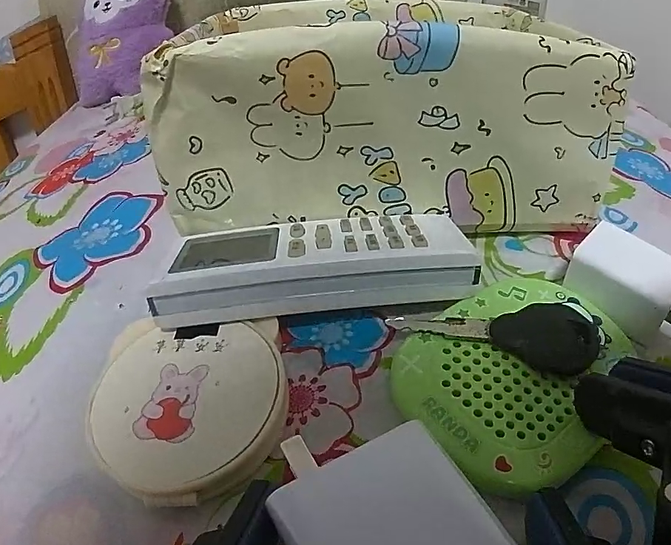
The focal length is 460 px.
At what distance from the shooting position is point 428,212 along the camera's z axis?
0.635 ft

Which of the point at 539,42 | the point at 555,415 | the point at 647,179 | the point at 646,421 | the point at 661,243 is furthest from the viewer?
the point at 647,179

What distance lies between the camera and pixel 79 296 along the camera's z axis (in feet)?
0.659

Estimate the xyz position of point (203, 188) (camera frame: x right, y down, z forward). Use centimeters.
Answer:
(-5.3, -3.5, 17.7)

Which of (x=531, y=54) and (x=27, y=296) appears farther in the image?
(x=27, y=296)

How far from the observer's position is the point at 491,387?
0.437ft

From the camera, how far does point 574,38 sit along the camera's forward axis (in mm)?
184

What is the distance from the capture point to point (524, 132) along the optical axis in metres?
0.166

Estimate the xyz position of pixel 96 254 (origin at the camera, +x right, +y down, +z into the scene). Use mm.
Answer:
(-131, -16, 227)

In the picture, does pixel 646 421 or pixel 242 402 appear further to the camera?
pixel 242 402

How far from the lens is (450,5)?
0.260 metres

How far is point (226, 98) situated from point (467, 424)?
0.136 m

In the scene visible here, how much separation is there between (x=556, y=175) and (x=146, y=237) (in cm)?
20.4

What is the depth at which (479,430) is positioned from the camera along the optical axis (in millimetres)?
121

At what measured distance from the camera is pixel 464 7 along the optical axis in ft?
0.856

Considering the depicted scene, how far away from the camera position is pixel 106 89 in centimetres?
49.1

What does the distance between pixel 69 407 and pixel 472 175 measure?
0.609ft

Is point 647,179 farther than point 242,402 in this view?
Yes

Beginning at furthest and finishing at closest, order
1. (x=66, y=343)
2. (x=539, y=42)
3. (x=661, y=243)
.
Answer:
(x=661, y=243)
(x=66, y=343)
(x=539, y=42)

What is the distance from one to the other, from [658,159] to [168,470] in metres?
0.386

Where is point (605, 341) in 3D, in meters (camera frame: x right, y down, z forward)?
(0.098, 0.022, 0.145)

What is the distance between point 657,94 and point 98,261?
858mm

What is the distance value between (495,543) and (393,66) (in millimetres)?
149
